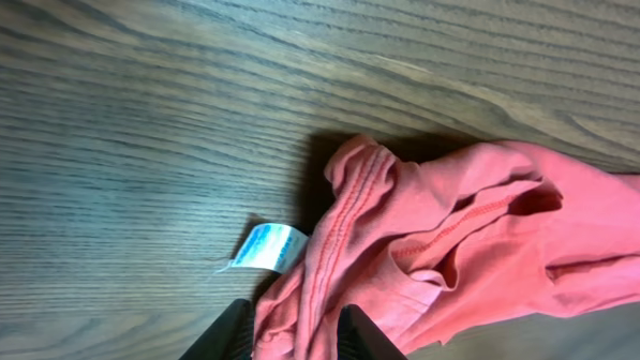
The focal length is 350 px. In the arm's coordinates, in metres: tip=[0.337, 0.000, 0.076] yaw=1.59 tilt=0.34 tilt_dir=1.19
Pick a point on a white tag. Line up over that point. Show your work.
White tag: at (271, 250)
Going straight down, the gripper lands at: (240, 168)
Error right in the image ≈ 0.013 m
Error up in the image ≈ -0.053 m
Image right, in the arm's axes = (cos(yaw), sin(yaw)) = (cos(1.59), sin(1.59)) = (-0.019, 1.000)
Image up, in the arm's axes = (-sin(yaw), cos(yaw)) = (-1.000, -0.019)
Move = error right × image right + error up × image up = 0.013 × (-0.019, 1.000) + (-0.053) × (-1.000, -0.019) = (0.053, 0.014) m
Target = tip + move = (0.337, 0.000) + (0.053, 0.014) = (0.390, 0.014) m
Distance to move = √(0.053² + 0.014²) = 0.055 m
Lined up before moving (within 0.02 m)? 0.055 ≥ 0.02, so no
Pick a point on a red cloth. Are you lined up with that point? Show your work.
Red cloth: at (479, 237)
Going straight down, the gripper lands at: (240, 168)
Error right in the image ≈ 0.136 m
Error up in the image ≈ -0.056 m
Image right, in the arm's axes = (cos(yaw), sin(yaw)) = (cos(1.59), sin(1.59)) = (-0.019, 1.000)
Image up, in the arm's axes = (-sin(yaw), cos(yaw)) = (-1.000, -0.019)
Move = error right × image right + error up × image up = 0.136 × (-0.019, 1.000) + (-0.056) × (-1.000, -0.019) = (0.053, 0.137) m
Target = tip + move = (0.337, 0.000) + (0.053, 0.137) = (0.390, 0.137) m
Distance to move = √(0.053² + 0.137²) = 0.147 m
Lined up (within 0.02 m)? 0.147 ≥ 0.02, so no
